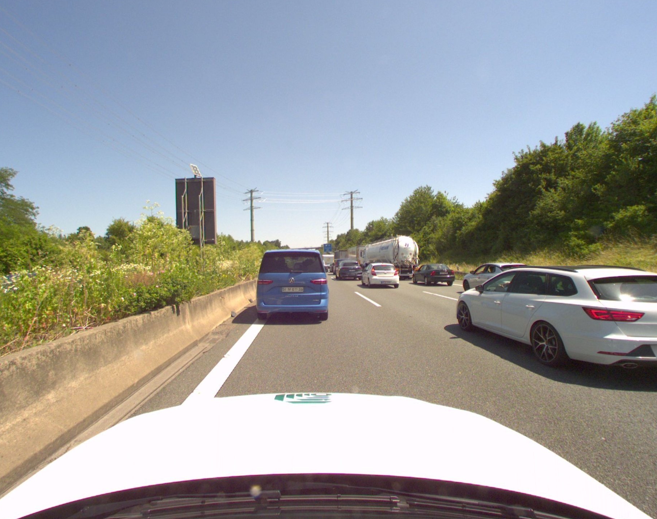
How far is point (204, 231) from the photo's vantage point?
35.3 feet

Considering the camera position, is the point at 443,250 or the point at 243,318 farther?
the point at 443,250

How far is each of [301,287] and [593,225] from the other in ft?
88.0

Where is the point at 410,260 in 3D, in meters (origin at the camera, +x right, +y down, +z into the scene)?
(6.67, 0.12, 30.13)

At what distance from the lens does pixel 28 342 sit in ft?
9.99

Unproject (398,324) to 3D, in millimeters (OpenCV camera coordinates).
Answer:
(1634, 1542, 8629)

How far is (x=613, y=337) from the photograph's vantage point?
4455mm

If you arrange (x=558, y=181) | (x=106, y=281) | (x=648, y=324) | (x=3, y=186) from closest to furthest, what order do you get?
1. (x=648, y=324)
2. (x=106, y=281)
3. (x=558, y=181)
4. (x=3, y=186)

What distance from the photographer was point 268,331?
7.62m

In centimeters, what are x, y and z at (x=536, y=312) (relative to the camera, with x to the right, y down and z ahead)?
(308, 78, 556)

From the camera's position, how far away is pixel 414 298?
49.3 feet

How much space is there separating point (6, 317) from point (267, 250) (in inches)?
236

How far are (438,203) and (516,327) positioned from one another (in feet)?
204

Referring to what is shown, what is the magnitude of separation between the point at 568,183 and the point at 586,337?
34.6m

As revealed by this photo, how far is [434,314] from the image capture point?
1035 centimetres

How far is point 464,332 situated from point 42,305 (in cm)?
742

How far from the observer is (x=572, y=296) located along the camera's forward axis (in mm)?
5082

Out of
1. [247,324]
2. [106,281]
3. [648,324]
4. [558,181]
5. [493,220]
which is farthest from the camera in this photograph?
[493,220]

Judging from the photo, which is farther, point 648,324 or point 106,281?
point 106,281

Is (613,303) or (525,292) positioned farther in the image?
(525,292)

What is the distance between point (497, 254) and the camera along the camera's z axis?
37043mm

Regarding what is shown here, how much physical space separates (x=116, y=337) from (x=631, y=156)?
33312 mm

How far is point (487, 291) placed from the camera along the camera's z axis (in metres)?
7.09
